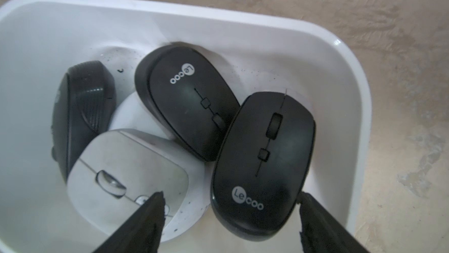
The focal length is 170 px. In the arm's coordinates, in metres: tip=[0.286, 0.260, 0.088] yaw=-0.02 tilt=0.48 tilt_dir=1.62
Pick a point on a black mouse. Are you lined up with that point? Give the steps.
Black mouse: at (264, 164)
Spot straight below the gripper: (233, 194)
Offset right in the image ≈ 0.020 m
Offset up in the image ≈ 0.016 m
Image right, in the arm's axes = (cos(yaw), sin(yaw)) = (cos(-0.02), sin(-0.02)) = (1.000, -0.020)
Image up, in the arm's axes = (-sin(yaw), cos(yaw)) = (0.020, 1.000)
Move = offset right × image right + offset up × image up = 0.020 × (1.000, -0.020) + 0.016 × (0.020, 1.000) = (0.020, 0.016) m
Goal = tip + move = (0.286, 0.260) + (0.020, 0.016) = (0.306, 0.276) m
Length of the move = √(0.020² + 0.016²) = 0.026 m
Lined up (within 0.02 m)? 0.026 ≥ 0.02, so no
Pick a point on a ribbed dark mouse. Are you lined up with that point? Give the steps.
Ribbed dark mouse: at (83, 103)
Spot straight below the gripper: (233, 194)
Offset right in the image ≈ -0.115 m
Offset up in the image ≈ 0.052 m
Image right, in the arm's axes = (cos(yaw), sin(yaw)) = (cos(-0.02), sin(-0.02)) = (1.000, -0.020)
Image up, in the arm's axes = (-sin(yaw), cos(yaw)) = (0.020, 1.000)
Move = offset right × image right + offset up × image up = -0.115 × (1.000, -0.020) + 0.052 × (0.020, 1.000) = (-0.114, 0.054) m
Goal = tip + move = (0.286, 0.260) + (-0.114, 0.054) = (0.172, 0.314) m
Length of the move = √((-0.114)² + 0.054²) = 0.126 m
Lined up (within 0.02 m)? 0.126 ≥ 0.02, so no
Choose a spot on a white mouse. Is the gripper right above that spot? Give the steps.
White mouse: at (122, 172)
Spot straight below the gripper: (233, 194)
Offset right in the image ≈ -0.074 m
Offset up in the image ≈ 0.009 m
Image right, in the arm's axes = (cos(yaw), sin(yaw)) = (cos(-0.02), sin(-0.02)) = (1.000, -0.020)
Image up, in the arm's axes = (-sin(yaw), cos(yaw)) = (0.020, 1.000)
Move = offset right × image right + offset up × image up = -0.074 × (1.000, -0.020) + 0.009 × (0.020, 1.000) = (-0.074, 0.010) m
Goal = tip + move = (0.286, 0.260) + (-0.074, 0.010) = (0.212, 0.270) m
Length of the move = √((-0.074)² + 0.010²) = 0.075 m
Lined up (within 0.02 m)? 0.075 ≥ 0.02, so no
